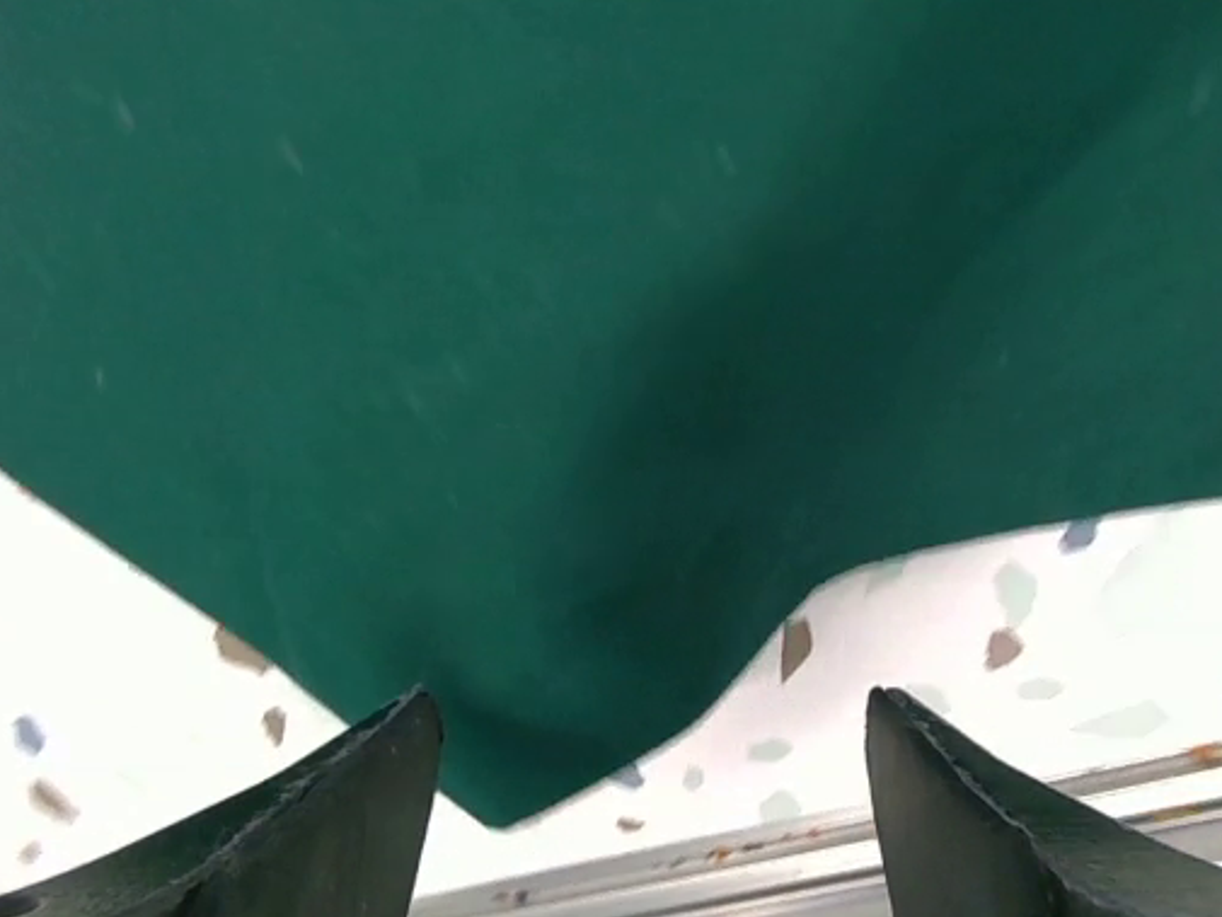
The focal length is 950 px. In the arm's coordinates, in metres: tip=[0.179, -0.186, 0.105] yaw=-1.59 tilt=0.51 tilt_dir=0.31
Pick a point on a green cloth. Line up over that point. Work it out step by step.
Green cloth: at (492, 327)
Spot straight below the gripper: (706, 585)
Gap right in the picture ≈ -0.035 m
Gap up in the picture ≈ 0.053 m
Picture right, in the arm's axes = (cos(yaw), sin(yaw)) = (cos(-1.59), sin(-1.59)) = (-0.019, -1.000)
Picture up, in the arm's axes = (-sin(yaw), cos(yaw)) = (1.000, -0.019)
Move = gap right × picture right + gap up × picture up = -0.035 × (-0.019, -1.000) + 0.053 × (1.000, -0.019) = (0.054, 0.034) m
Goal = tip + move = (0.179, -0.186) + (0.054, 0.034) = (0.233, -0.152) m
Distance to move = √(0.054² + 0.034²) = 0.064 m
Lined up already (within 0.02 m)? 0.064 ≥ 0.02, so no
